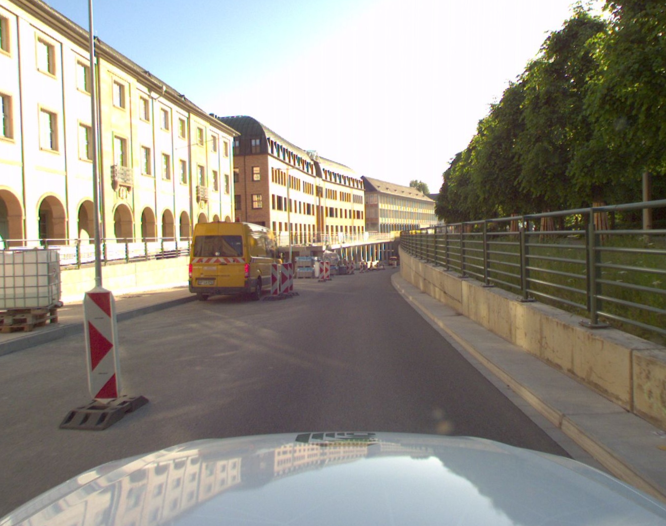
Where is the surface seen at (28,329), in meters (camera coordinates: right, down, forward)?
(-5.36, 1.15, 8.61)

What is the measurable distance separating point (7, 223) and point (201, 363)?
2569 centimetres

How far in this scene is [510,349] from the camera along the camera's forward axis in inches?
264

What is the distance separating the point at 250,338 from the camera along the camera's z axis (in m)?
8.62

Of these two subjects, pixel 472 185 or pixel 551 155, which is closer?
pixel 551 155

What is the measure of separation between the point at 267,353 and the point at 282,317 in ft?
13.2

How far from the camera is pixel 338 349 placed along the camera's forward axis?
756 centimetres

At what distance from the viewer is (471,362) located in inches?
260

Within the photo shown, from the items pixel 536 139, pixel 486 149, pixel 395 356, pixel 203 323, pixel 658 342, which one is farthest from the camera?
pixel 486 149

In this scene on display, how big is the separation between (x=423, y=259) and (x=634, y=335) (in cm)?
1403

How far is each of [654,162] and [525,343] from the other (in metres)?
11.0

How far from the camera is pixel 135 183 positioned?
3421cm

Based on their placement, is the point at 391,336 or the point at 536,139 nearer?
the point at 391,336

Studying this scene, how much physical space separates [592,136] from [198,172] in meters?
35.4

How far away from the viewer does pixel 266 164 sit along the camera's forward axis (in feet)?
217

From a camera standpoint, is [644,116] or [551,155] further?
[551,155]

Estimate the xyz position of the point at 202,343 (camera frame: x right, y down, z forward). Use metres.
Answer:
(-2.18, 1.33, 8.21)

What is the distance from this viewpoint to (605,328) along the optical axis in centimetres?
491

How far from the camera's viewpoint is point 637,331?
5.04 m

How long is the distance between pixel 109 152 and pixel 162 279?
33.1 feet

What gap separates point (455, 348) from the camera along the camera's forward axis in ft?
24.6

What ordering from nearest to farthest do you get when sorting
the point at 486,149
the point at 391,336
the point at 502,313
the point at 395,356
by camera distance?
the point at 395,356 → the point at 502,313 → the point at 391,336 → the point at 486,149

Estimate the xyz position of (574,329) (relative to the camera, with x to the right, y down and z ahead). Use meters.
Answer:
(2.53, 0.69, 5.17)
